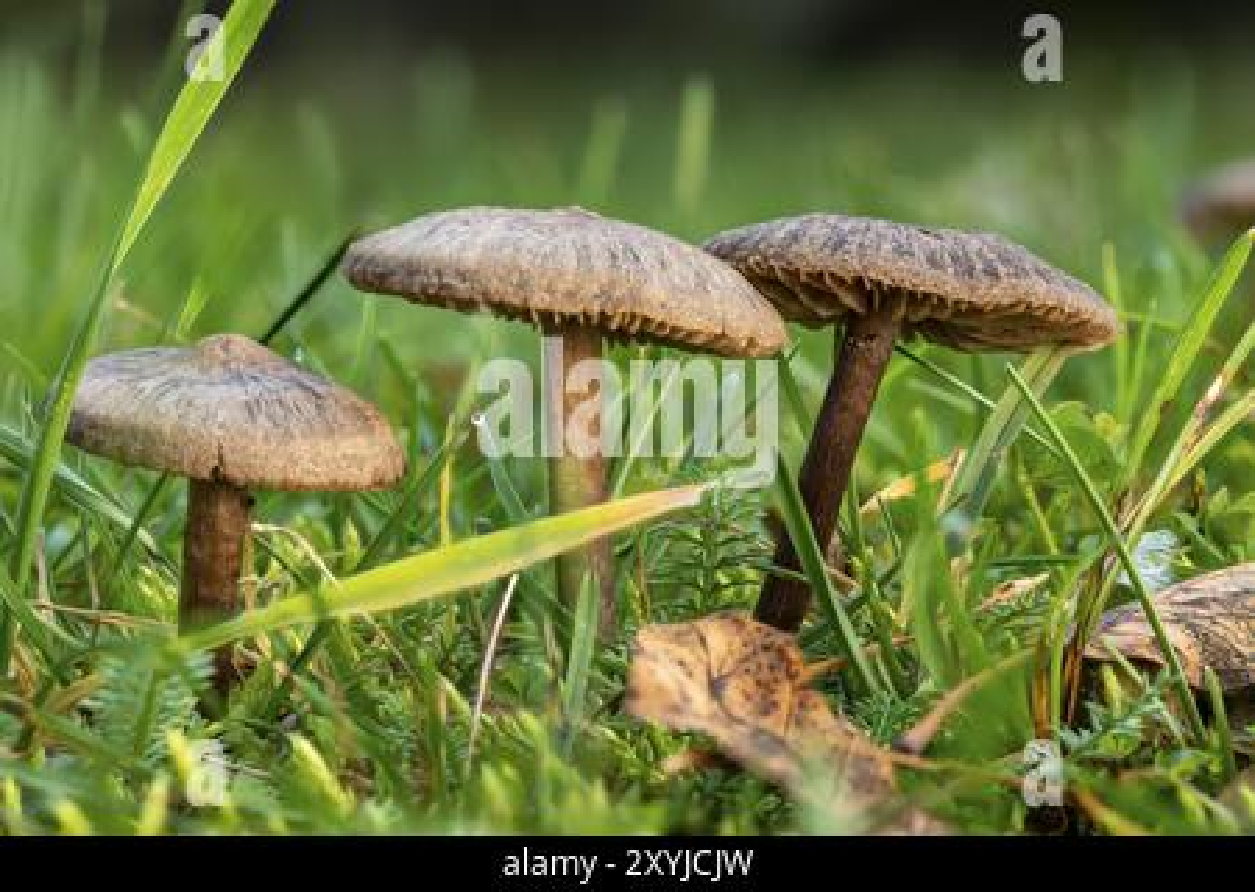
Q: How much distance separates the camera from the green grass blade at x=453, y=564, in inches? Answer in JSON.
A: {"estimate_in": 8.7}
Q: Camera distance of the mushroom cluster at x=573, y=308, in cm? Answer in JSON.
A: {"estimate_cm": 22.9}
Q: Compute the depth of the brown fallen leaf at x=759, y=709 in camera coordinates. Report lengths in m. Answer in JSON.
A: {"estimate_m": 0.223}
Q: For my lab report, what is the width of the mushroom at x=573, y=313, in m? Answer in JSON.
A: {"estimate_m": 0.035}
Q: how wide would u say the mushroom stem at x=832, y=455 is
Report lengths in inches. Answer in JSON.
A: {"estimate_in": 0.2}
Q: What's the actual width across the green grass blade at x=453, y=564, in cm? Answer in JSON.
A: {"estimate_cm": 0.3}
